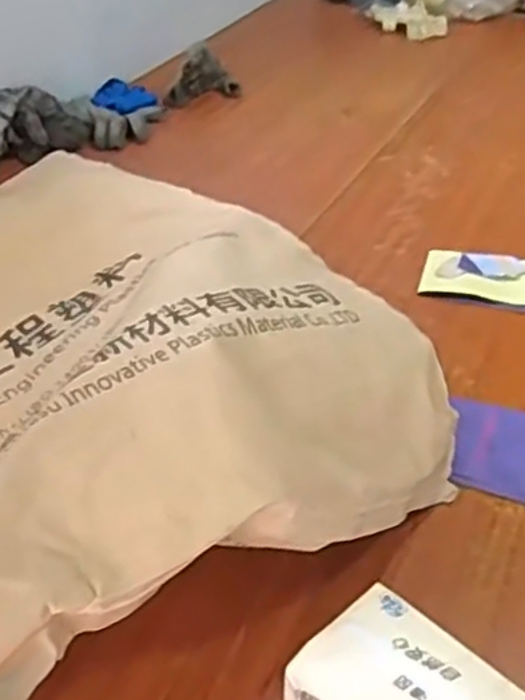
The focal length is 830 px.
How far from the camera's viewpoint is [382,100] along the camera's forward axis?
4.389ft

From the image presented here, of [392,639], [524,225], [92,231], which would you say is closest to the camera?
[392,639]

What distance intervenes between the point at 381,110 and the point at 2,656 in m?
1.101

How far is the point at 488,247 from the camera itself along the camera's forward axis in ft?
3.205

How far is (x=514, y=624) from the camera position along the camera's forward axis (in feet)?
1.866

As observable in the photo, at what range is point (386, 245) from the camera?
985 millimetres

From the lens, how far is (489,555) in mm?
617

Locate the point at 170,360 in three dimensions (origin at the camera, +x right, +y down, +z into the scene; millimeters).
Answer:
(-62, 7, 552)

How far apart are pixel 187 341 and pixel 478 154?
72.5cm

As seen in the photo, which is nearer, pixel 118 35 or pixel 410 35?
pixel 118 35

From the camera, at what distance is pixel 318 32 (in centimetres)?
171.2

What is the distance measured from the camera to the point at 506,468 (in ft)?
2.263

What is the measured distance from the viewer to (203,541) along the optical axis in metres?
0.446

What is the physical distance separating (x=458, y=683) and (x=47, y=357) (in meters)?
0.435

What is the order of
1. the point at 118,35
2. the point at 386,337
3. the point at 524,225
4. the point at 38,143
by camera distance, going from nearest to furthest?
the point at 386,337 < the point at 524,225 < the point at 38,143 < the point at 118,35

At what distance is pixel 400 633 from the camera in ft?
1.570

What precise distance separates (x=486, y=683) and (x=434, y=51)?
1317mm

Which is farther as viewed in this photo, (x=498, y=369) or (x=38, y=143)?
(x=38, y=143)

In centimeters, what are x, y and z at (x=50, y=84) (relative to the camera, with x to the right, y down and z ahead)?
(-31.6, -39.4, 123.3)

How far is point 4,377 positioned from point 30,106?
571 millimetres

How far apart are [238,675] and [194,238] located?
0.377 metres

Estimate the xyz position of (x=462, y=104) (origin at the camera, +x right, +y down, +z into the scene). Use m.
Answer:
(0.310, -0.380, 1.308)

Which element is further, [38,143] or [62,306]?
[38,143]
